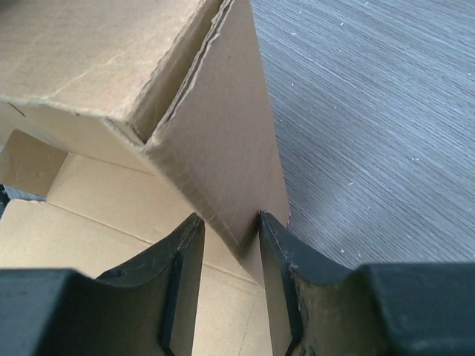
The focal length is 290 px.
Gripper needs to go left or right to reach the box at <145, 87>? left
